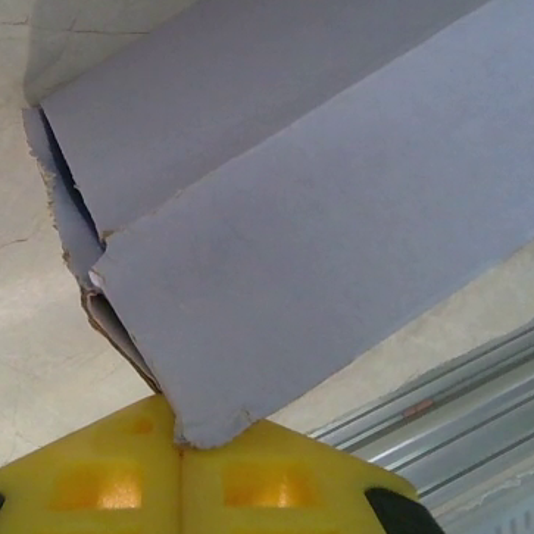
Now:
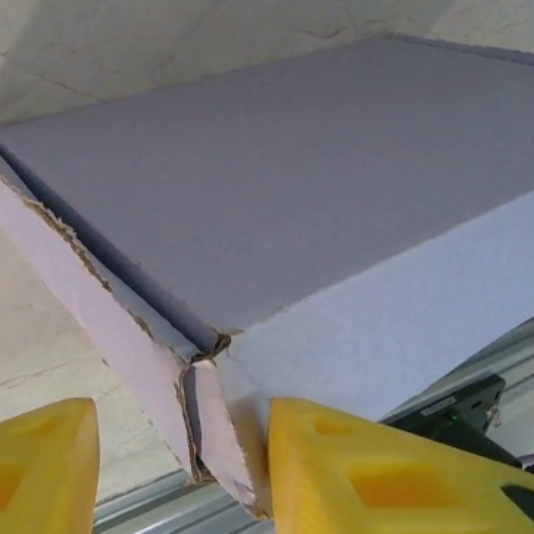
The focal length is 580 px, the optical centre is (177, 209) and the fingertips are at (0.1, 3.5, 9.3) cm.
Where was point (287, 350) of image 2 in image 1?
[199, 241]
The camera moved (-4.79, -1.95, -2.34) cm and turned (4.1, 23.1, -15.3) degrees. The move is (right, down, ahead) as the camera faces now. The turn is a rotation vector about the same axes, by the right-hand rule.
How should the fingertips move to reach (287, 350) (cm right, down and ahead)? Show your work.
Same point in image 1: (199, 241)
Lens distortion: small
With the camera's turn undone = (199, 241) rotated by (-4.1, -23.1, 15.3) degrees = (-59, 259)
Disparity in x = -59 − 287 = -346 px
Pixels from centre = -59 − 177 = -236 px
Depth = (focal length × move right − pixels from centre × move ahead) / disparity = (580 × (-4.79) − (-236) × (-2.34)) / (-346) = (-2778.2 − 552.24) / (-346) = -3330.44 / (-346) = 9.6 cm
Right of the camera = (x − centre x) × depth / focal length = (287 − 177) × 9.6 / 580 = 1.8 cm
Down from the camera = (y − centre y) × depth / focal length = (350 − 209) × 9.6 / 580 = 2.3 cm
From the fingertips = (right, down, depth) − fingertips = (1.8, 2.3, 9.6) − (0.1, 3.5, 9.3) = (1.7, -1.2, 0.3) cm
Between the fingers? maybe
